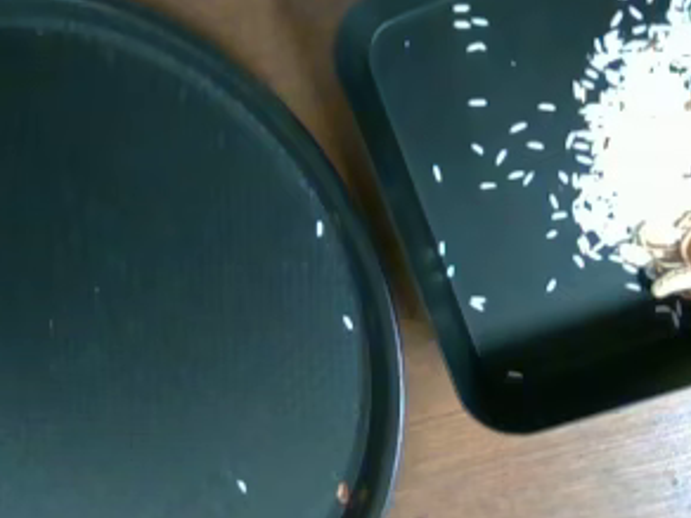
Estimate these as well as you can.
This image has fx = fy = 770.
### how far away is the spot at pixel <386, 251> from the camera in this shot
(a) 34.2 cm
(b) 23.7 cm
a

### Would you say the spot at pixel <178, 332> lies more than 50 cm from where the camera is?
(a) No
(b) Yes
a

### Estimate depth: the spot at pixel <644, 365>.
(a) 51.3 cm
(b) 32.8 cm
b

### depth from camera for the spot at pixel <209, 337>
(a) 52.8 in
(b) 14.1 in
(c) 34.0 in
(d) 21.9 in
b

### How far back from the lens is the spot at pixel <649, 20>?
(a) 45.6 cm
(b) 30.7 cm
b

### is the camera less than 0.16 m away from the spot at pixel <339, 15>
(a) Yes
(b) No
b

